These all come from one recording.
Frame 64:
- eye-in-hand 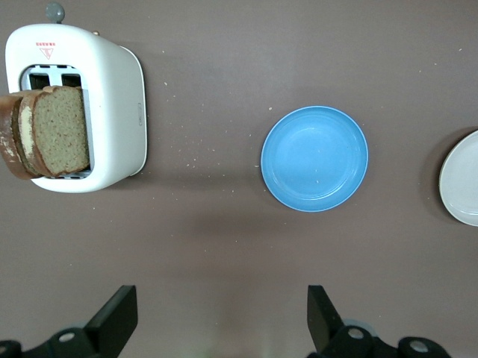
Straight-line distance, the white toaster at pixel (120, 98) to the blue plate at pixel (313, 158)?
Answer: about 0.349 m
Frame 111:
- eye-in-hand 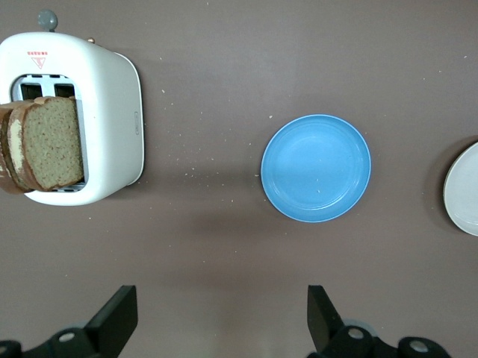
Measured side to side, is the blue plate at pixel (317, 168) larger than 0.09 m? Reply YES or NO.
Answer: YES
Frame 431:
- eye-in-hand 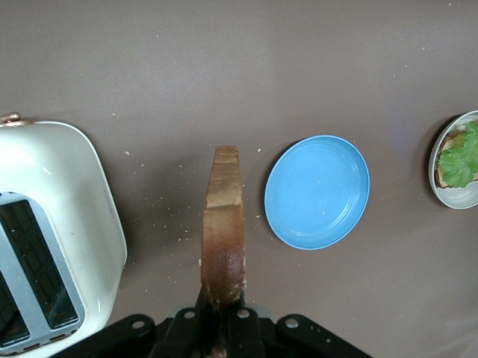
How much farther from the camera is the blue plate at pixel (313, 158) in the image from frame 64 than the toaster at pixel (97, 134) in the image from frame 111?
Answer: 0.176 m
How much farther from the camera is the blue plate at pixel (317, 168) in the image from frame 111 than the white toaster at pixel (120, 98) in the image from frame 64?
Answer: 0.119 m
